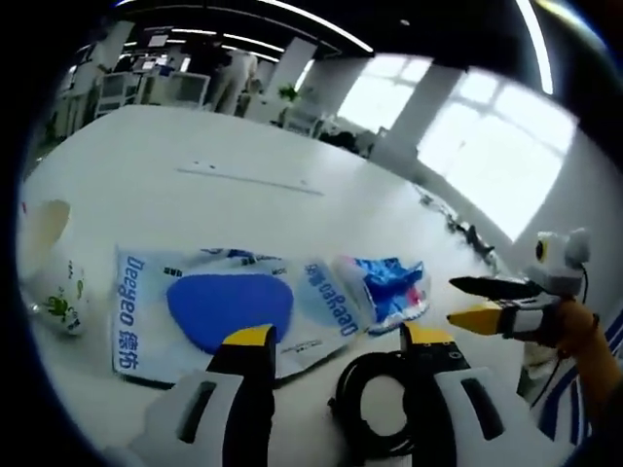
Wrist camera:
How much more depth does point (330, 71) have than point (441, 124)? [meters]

1.779

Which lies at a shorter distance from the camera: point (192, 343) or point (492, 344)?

point (192, 343)

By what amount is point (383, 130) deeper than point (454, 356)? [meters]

1.170

